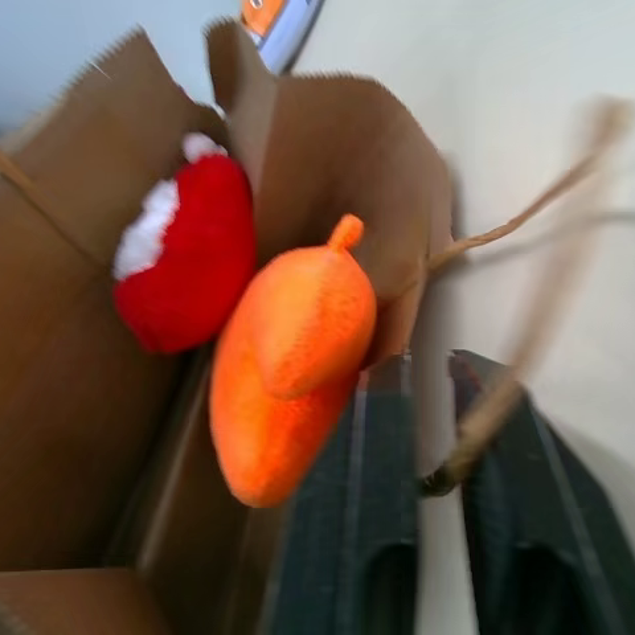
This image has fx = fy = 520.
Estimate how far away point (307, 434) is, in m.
0.130
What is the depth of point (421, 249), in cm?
17.8
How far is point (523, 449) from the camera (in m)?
0.067
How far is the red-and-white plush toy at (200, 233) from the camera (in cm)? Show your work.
Actual span ≈ 6.6 cm
Endpoints: (138, 337), (241, 168)
Apparent span = √((241 − 138)² + (337 − 168)²) = 198 px
Distance from the camera = focal length × actual span / apparent span = 520 × 6.6 / 198 = 17.3 cm
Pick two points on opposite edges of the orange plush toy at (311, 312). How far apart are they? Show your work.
Actual span ≈ 8.0 cm
Endpoints: (227, 481), (358, 219)
Apparent span = √((358 − 227)² + (481 − 219)²) = 293 px
